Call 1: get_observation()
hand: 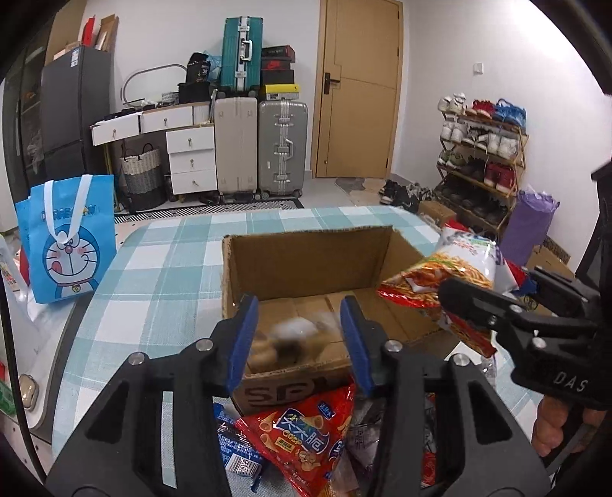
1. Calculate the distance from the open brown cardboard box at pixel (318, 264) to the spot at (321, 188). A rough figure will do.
~2177 mm
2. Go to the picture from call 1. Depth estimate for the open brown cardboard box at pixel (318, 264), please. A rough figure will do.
~347 mm
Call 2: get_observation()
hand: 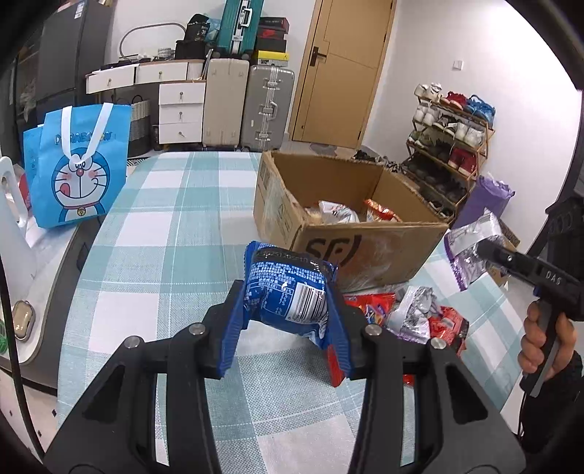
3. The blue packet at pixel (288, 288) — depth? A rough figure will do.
~131 mm
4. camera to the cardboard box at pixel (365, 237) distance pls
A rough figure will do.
~236 mm
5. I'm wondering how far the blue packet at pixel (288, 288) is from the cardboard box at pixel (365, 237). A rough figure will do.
~138 mm
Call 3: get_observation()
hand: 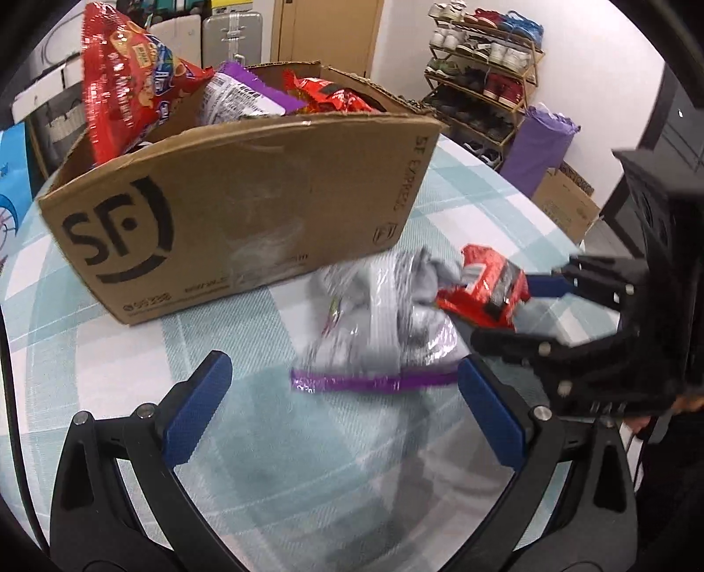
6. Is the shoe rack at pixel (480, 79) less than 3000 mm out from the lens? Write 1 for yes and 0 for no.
1
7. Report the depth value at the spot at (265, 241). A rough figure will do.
~158 mm
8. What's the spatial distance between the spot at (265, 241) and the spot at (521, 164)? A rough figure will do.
~1838 mm
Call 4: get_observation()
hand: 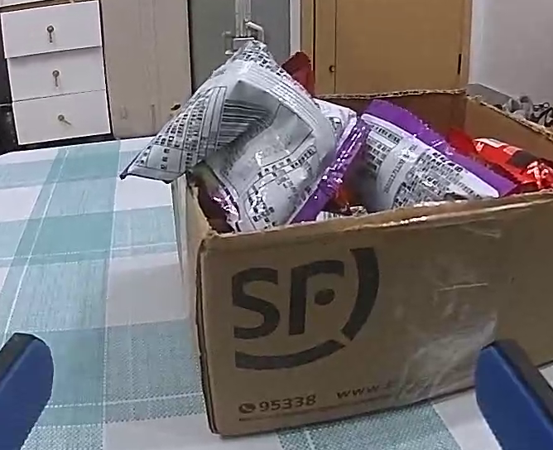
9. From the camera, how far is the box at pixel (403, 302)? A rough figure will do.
~228 mm
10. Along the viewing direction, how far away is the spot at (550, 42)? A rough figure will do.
~2272 mm
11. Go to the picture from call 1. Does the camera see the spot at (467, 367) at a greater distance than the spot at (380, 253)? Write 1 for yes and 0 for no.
0
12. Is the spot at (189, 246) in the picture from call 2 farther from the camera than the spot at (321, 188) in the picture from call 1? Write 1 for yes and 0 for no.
0
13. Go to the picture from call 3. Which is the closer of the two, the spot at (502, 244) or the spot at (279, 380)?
the spot at (279, 380)
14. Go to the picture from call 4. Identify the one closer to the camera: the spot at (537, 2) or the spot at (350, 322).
the spot at (350, 322)
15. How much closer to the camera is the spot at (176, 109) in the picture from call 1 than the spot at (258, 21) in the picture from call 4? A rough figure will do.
646 mm
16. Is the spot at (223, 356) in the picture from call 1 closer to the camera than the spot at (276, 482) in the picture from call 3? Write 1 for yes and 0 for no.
1
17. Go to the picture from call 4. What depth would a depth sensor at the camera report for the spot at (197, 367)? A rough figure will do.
~321 mm
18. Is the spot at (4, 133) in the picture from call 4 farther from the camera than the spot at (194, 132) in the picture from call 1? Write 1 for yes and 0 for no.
1
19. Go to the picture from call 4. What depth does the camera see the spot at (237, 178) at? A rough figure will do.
~231 mm
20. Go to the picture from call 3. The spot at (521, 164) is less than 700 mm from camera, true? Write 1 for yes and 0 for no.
0
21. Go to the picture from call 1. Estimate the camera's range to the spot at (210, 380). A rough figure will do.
~69 mm
